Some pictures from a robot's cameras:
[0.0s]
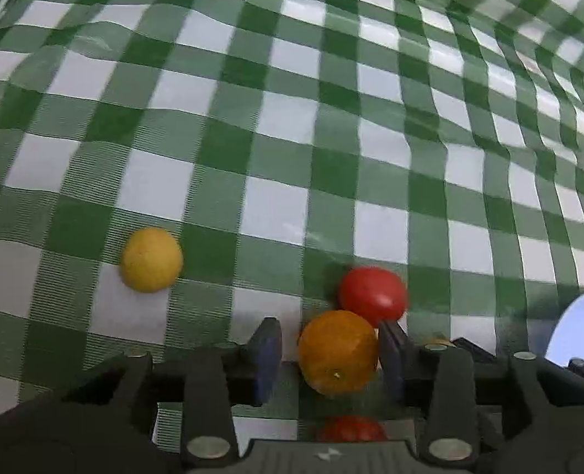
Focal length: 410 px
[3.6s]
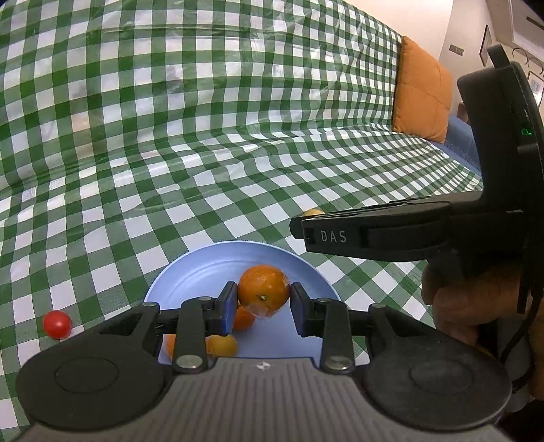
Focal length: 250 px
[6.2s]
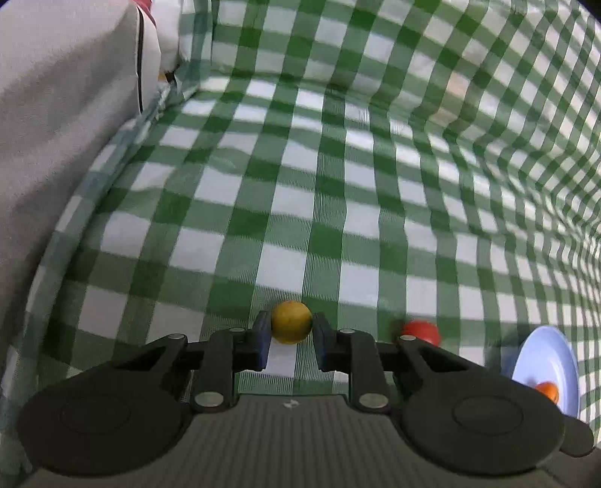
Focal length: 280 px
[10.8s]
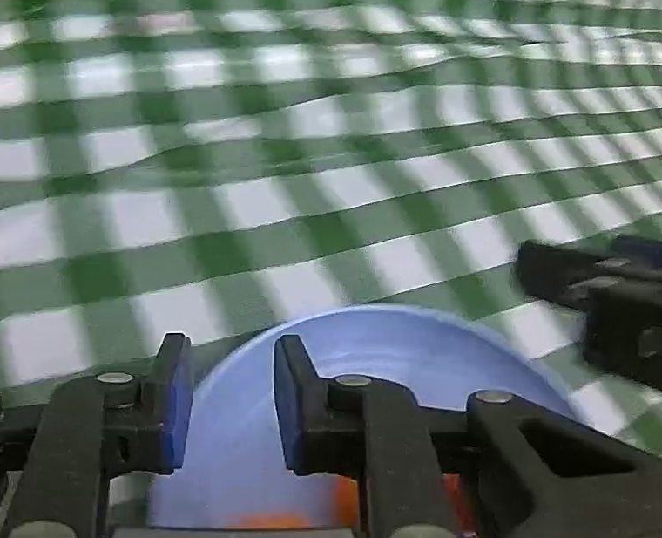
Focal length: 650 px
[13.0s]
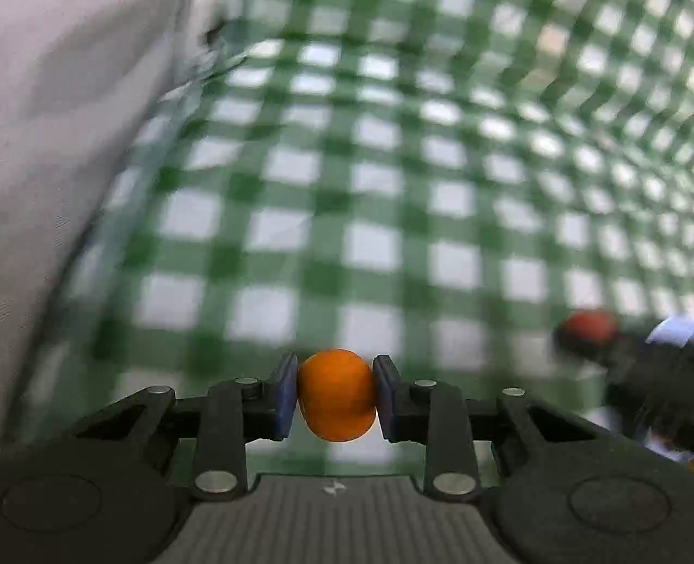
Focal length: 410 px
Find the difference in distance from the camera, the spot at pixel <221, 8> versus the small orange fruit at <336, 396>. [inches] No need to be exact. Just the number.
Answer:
6
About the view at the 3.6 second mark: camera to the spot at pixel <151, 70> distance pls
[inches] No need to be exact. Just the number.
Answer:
14
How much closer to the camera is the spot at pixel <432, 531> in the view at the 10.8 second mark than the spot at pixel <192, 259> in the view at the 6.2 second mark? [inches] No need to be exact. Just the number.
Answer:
5
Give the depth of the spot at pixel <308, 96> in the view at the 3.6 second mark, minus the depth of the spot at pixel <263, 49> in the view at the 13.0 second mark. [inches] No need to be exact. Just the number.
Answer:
9
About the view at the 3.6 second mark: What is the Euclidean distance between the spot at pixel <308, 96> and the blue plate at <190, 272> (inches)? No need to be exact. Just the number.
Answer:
22
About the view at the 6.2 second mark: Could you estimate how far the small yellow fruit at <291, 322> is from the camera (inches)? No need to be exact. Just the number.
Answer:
6
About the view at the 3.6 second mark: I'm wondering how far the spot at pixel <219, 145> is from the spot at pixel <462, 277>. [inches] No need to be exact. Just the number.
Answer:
19
